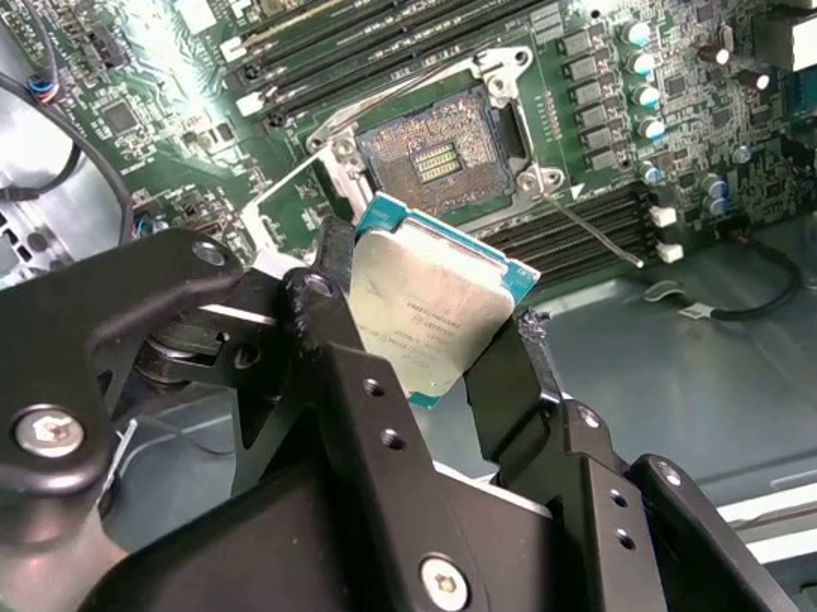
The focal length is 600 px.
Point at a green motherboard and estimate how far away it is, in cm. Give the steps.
Position in the image: (496, 99)
Edges: (84, 132), (799, 132)
Apparent size = 799 - 84 = 715 px
Actual size ≈ 31.5 cm
Depth = focal length * actual size / apparent size = 600 * 31.5 / 715 = 26.4 cm
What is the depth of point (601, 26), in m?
0.24
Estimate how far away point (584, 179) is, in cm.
27.3
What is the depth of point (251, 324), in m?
0.11
